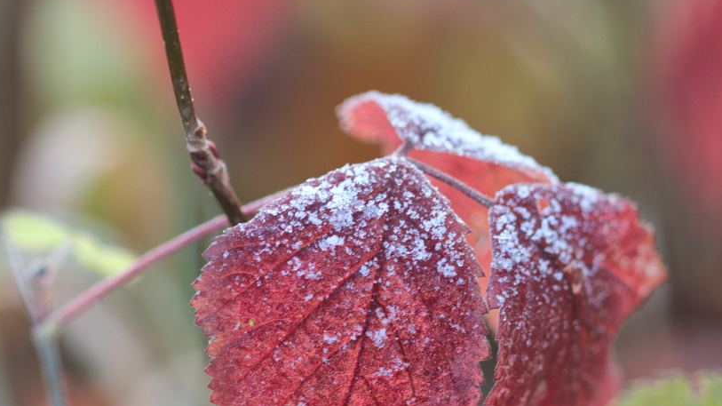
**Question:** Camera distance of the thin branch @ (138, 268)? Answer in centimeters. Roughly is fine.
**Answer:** Roughly 10 cm from the viewpoint.

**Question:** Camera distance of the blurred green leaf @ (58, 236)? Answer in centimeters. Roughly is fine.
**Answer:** Roughly 13 cm from the viewpoint.

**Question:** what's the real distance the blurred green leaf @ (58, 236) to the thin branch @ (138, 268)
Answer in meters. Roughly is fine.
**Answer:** About 0.03 m apart.

